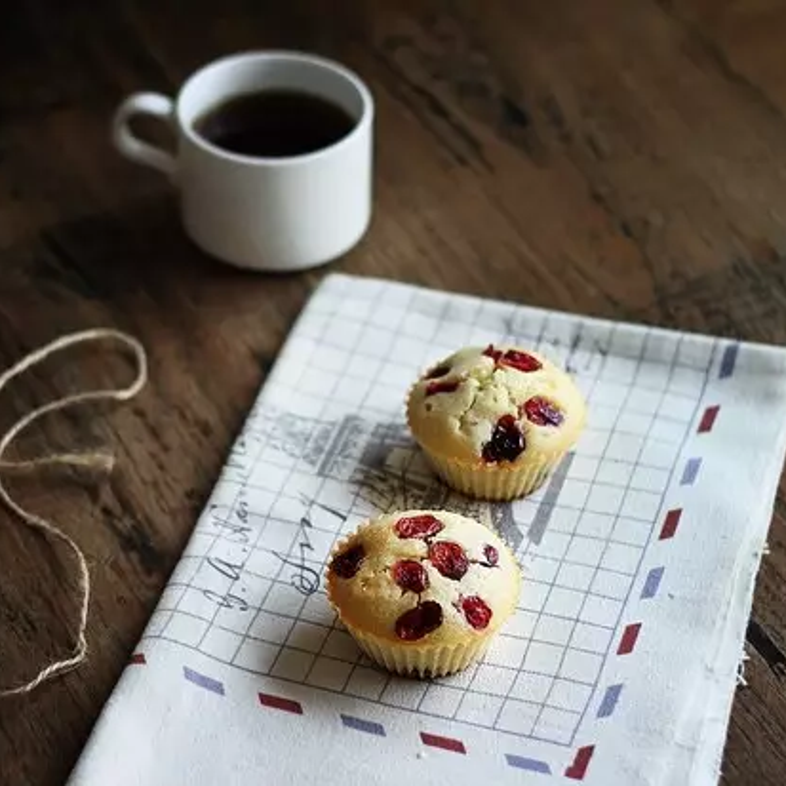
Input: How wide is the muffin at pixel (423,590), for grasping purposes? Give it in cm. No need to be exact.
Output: 7
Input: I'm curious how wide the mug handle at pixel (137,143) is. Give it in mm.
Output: 26
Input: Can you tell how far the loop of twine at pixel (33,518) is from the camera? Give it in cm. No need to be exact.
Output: 89
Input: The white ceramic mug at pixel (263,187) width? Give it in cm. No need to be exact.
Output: 9
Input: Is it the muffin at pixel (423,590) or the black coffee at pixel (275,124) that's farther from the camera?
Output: black coffee
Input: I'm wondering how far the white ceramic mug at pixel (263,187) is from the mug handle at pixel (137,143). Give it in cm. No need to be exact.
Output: 7
